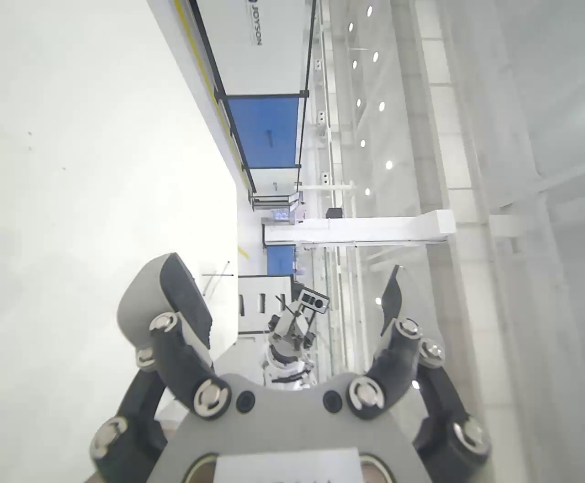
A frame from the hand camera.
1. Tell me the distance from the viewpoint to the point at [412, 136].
3362mm
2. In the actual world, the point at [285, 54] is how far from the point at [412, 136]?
2953mm
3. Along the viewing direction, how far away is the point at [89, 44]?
192mm
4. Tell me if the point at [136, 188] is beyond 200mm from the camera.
yes
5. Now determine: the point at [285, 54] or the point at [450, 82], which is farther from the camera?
the point at [450, 82]
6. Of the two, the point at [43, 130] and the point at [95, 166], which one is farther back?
the point at [95, 166]
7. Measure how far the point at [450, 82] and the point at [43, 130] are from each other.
4411mm
